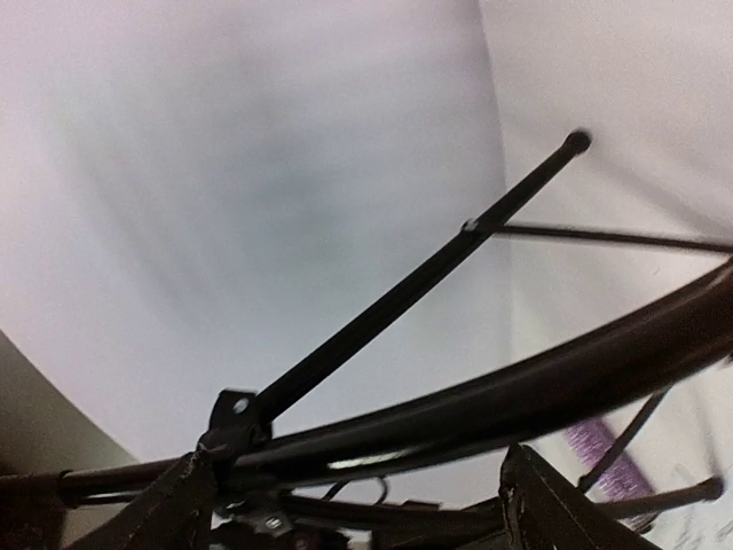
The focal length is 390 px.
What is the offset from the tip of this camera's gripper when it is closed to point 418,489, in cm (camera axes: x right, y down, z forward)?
(12.2, 37.8, 61.3)

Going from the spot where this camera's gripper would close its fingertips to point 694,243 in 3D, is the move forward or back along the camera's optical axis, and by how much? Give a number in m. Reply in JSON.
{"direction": "forward", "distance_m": 0.091}

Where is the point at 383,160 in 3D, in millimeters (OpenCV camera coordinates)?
(30, -142, 472)

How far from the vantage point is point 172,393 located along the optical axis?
2.276 ft

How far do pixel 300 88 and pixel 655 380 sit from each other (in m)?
0.430

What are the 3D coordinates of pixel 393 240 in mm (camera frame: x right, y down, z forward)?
(49, -50, 544)

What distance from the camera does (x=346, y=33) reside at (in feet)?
1.227

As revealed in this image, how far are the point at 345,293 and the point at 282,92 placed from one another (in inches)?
12.06

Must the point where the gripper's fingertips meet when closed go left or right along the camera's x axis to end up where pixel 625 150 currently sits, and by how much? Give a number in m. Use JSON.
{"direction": "right", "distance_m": 0.193}

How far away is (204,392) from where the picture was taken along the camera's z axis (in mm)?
699

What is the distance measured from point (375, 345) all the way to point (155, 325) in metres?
0.374

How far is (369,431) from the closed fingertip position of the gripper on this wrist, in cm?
1.5

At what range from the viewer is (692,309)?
0.226 ft

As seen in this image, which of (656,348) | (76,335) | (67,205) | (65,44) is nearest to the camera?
(656,348)

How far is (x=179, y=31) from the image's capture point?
1.122 feet

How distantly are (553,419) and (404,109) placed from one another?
0.420 meters

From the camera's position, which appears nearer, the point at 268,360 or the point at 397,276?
the point at 397,276

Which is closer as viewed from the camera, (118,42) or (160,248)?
(118,42)

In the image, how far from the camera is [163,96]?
38.2 cm

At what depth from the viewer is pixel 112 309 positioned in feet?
1.810

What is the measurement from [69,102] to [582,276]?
620 mm

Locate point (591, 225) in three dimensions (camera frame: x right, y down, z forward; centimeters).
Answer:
(21.3, -4.6, 31.5)

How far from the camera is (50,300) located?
520 mm

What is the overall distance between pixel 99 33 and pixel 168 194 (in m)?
0.224

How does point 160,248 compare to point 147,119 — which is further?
point 160,248

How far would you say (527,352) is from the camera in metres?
0.627

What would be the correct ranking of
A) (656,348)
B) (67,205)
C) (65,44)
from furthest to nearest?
(67,205) > (65,44) > (656,348)
